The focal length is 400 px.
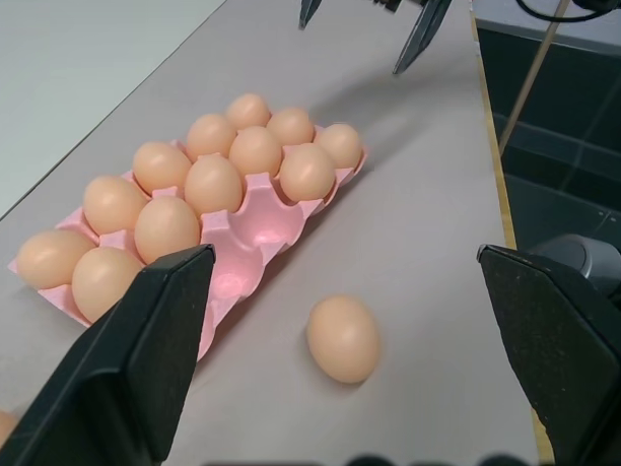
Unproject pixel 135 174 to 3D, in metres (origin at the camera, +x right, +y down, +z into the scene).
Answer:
(-0.123, -0.041, 0.279)

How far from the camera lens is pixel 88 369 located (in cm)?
5.8

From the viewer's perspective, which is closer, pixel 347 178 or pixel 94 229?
pixel 94 229

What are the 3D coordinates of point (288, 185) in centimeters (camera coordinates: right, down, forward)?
(-1.4, -3.2, 26.6)

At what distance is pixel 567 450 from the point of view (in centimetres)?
6.8

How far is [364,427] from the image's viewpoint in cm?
19.9

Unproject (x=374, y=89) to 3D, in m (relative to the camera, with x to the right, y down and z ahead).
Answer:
(0.070, -0.155, 0.431)

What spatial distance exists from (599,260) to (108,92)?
0.545 m

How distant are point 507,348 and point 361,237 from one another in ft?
0.657

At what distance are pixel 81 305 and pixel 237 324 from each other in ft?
0.281

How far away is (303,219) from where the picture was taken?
0.842ft

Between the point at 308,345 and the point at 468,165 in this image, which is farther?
the point at 468,165

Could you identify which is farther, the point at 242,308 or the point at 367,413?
the point at 242,308

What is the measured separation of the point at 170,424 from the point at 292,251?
20.8 cm

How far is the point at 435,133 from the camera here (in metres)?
0.380

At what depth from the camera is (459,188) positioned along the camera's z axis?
326 millimetres

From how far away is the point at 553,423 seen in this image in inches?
2.86

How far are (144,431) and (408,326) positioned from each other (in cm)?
19.5

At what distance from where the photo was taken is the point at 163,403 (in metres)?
0.069

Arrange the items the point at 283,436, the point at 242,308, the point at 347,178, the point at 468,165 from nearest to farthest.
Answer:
the point at 283,436
the point at 242,308
the point at 347,178
the point at 468,165

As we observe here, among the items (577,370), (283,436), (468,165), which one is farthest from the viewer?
(468,165)

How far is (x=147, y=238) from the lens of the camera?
233 millimetres

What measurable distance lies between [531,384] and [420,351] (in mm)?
153
